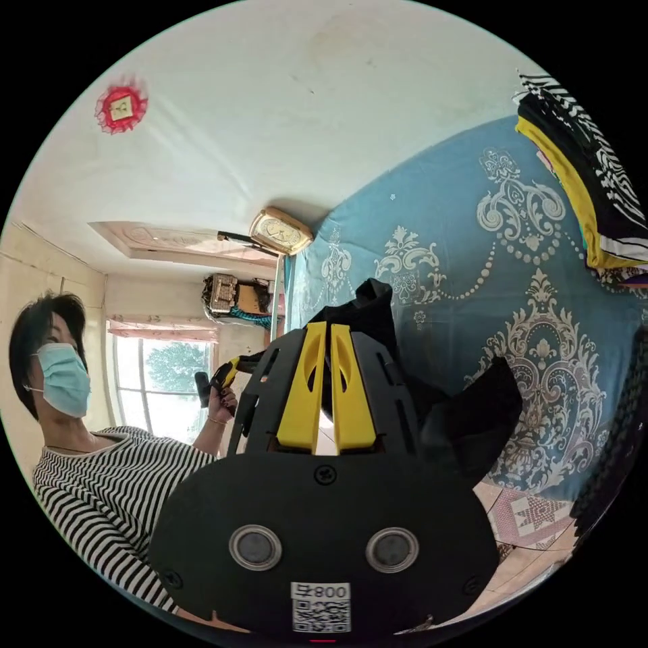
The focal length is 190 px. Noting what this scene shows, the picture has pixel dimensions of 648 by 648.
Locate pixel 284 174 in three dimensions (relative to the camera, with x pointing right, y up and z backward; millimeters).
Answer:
(-178, 673, -652)

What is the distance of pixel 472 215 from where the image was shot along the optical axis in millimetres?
343

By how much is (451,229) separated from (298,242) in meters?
0.96

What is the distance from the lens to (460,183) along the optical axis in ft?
1.15

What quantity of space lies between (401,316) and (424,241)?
0.780 feet

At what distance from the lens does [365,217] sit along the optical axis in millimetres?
703

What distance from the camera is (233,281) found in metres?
2.47

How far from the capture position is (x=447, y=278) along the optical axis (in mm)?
417

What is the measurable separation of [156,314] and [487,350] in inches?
158.70

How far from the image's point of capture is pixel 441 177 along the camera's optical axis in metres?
0.40

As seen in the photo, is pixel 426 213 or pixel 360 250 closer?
pixel 426 213

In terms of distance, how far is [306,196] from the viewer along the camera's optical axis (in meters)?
0.81

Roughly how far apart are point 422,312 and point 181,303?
364.5 cm

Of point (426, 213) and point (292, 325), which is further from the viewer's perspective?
point (292, 325)

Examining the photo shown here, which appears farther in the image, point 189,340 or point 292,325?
point 189,340

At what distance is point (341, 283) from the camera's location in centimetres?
81.3

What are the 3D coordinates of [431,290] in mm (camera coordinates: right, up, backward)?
(287, 104, -457)

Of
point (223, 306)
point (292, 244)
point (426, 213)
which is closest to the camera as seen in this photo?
point (426, 213)

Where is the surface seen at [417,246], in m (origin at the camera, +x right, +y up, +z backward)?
(0.277, 0.249, -0.497)

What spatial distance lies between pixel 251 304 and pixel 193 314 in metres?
1.22

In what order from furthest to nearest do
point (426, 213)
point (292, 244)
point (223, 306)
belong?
point (223, 306) → point (292, 244) → point (426, 213)

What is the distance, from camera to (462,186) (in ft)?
1.14

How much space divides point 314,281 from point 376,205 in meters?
0.52
